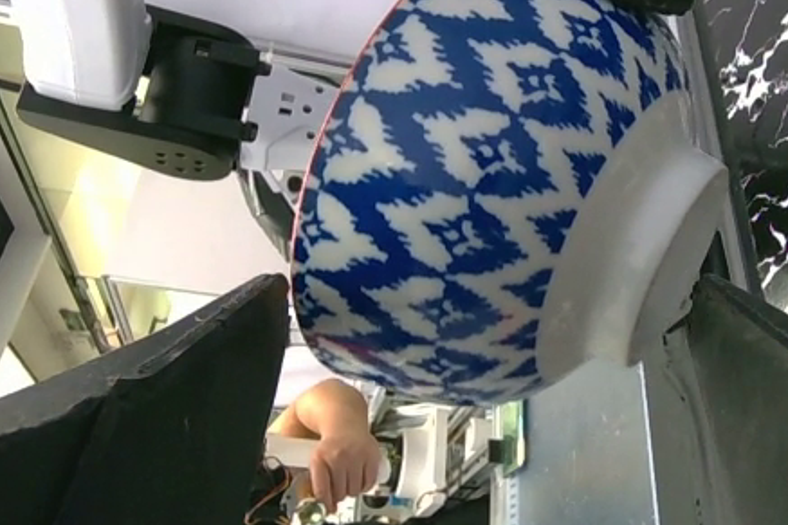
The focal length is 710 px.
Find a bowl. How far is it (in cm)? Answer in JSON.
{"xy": [513, 201], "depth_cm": 11.9}
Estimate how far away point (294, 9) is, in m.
0.81
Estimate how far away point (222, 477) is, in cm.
11.3
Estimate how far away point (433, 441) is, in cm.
117.4
